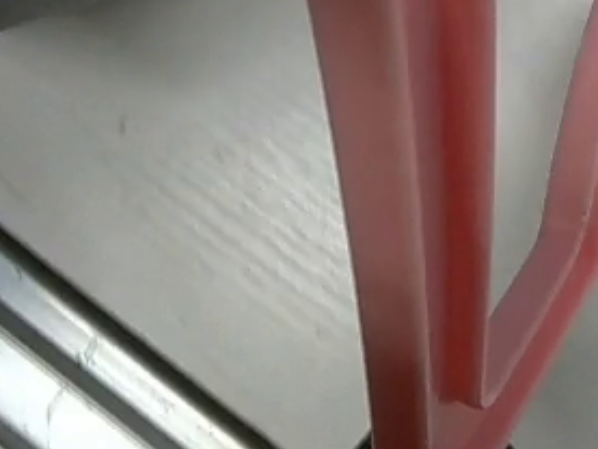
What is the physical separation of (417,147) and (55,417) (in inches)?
7.65

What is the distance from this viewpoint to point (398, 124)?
0.07 m

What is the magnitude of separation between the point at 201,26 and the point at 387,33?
158mm

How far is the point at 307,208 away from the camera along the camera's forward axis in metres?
0.22

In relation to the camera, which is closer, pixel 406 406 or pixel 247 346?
pixel 406 406

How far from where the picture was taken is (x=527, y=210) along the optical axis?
0.20 metres

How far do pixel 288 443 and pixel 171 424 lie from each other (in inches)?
1.28

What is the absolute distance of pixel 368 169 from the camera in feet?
0.24

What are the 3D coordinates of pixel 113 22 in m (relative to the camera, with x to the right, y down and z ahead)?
(-0.044, -0.049, 0.224)

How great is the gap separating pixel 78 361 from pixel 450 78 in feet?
0.60

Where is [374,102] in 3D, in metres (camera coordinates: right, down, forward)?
(0.006, -0.010, 0.069)

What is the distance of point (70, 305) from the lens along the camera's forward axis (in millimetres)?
237

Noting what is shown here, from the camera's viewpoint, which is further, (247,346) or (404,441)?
(247,346)

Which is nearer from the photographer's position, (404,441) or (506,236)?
(404,441)

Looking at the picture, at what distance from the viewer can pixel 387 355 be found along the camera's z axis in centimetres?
8.2

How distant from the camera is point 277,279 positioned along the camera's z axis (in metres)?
0.22

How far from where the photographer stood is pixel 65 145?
23.1 cm
